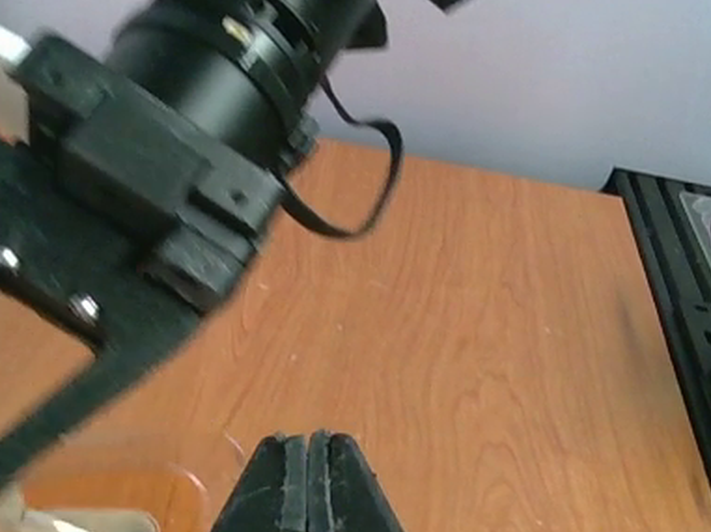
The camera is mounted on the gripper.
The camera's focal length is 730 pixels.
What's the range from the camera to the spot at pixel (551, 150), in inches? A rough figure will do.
31 inches

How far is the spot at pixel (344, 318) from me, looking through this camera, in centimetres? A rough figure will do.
55 centimetres

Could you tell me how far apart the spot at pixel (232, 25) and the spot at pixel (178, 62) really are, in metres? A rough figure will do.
0.02 metres

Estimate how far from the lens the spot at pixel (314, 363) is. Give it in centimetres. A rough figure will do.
52 centimetres

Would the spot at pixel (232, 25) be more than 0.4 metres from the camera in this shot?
No

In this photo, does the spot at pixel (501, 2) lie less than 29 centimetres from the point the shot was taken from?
No

